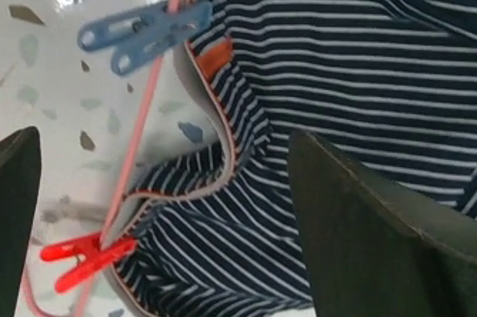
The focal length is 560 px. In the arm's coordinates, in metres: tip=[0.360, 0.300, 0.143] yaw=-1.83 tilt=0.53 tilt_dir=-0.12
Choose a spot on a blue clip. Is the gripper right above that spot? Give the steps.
Blue clip: at (143, 32)
Going straight down, the gripper lands at: (182, 50)
Offset right in the picture ≈ -0.015 m
Offset up in the picture ≈ 0.010 m
Picture right, in the arm's axes = (cos(yaw), sin(yaw)) = (cos(-1.83), sin(-1.83)) = (-0.256, -0.967)
Picture up, in the arm's axes = (-sin(yaw), cos(yaw)) = (0.967, -0.256)
Move = offset right × picture right + offset up × picture up = -0.015 × (-0.256, -0.967) + 0.010 × (0.967, -0.256) = (0.014, 0.012) m
Goal = tip + move = (0.360, 0.300) + (0.014, 0.012) = (0.374, 0.312) m
Distance to move = √(0.014² + 0.012²) = 0.018 m
Lined up (within 0.02 m)? 0.018 < 0.02, so yes
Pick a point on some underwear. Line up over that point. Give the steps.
Underwear: at (343, 39)
Going straight down, the gripper lands at: (182, 50)
Offset right in the picture ≈ 0.072 m
Offset up in the picture ≈ -0.005 m
Picture right, in the arm's axes = (cos(yaw), sin(yaw)) = (cos(-1.83), sin(-1.83)) = (-0.256, -0.967)
Picture up, in the arm's axes = (-sin(yaw), cos(yaw)) = (0.967, -0.256)
Move = offset right × picture right + offset up × picture up = 0.072 × (-0.256, -0.967) + (-0.005) × (0.967, -0.256) = (-0.023, -0.068) m
Goal = tip + move = (0.360, 0.300) + (-0.023, -0.068) = (0.337, 0.232) m
Distance to move = √((-0.023)² + (-0.068)²) = 0.072 m
Lined up already (within 0.02 m)? 0.072 ≥ 0.02, so no
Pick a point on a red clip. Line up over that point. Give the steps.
Red clip: at (86, 246)
Going straight down, the gripper lands at: (182, 50)
Offset right in the picture ≈ -0.054 m
Offset up in the picture ≈ -0.121 m
Picture right, in the arm's axes = (cos(yaw), sin(yaw)) = (cos(-1.83), sin(-1.83)) = (-0.256, -0.967)
Picture up, in the arm's axes = (-sin(yaw), cos(yaw)) = (0.967, -0.256)
Move = offset right × picture right + offset up × picture up = -0.054 × (-0.256, -0.967) + (-0.121) × (0.967, -0.256) = (-0.103, 0.083) m
Goal = tip + move = (0.360, 0.300) + (-0.103, 0.083) = (0.257, 0.383) m
Distance to move = √((-0.103)² + 0.083²) = 0.132 m
Lined up already (within 0.02 m)? 0.132 ≥ 0.02, so no
